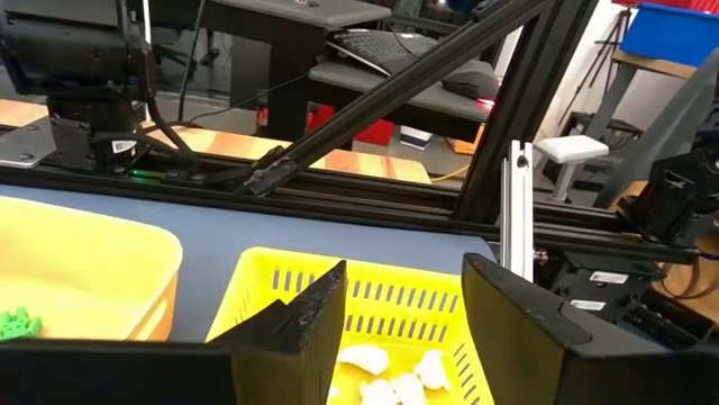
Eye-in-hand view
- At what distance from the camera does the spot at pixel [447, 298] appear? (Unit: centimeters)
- 22.9 centimeters or so.
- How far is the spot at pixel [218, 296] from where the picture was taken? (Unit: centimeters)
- Its depth is about 24.6 centimeters.
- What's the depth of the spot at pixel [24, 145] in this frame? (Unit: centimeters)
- 31.5 centimeters or so.
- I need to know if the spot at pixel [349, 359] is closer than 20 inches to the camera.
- Yes.
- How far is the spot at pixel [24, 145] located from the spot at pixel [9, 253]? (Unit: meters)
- Somewhere around 0.159 meters.
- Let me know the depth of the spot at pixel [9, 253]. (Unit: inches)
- Close to 8.3 inches.
